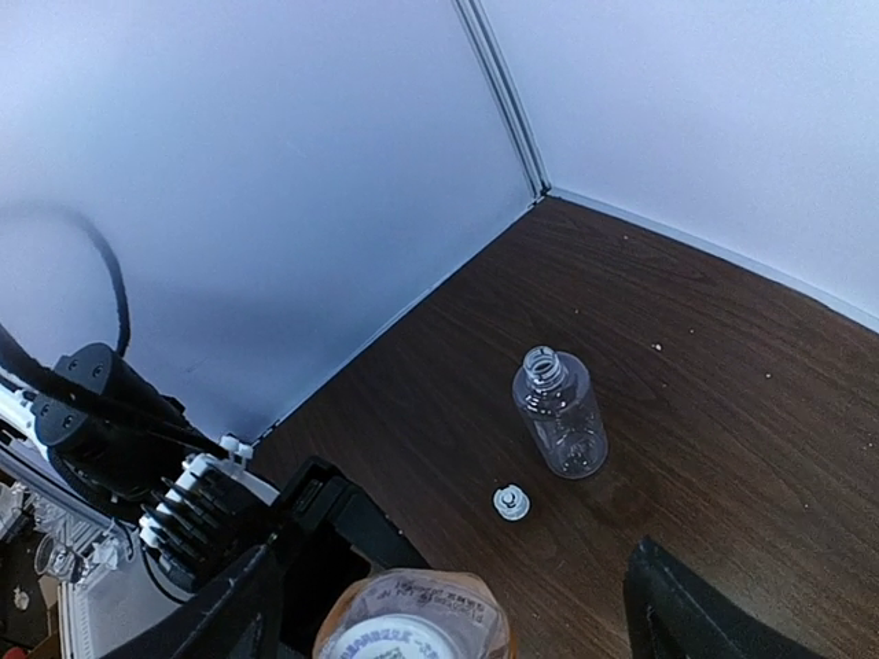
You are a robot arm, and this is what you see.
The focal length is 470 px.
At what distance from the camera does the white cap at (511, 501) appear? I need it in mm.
445 mm
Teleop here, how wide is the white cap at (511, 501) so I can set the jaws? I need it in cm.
3.4 cm
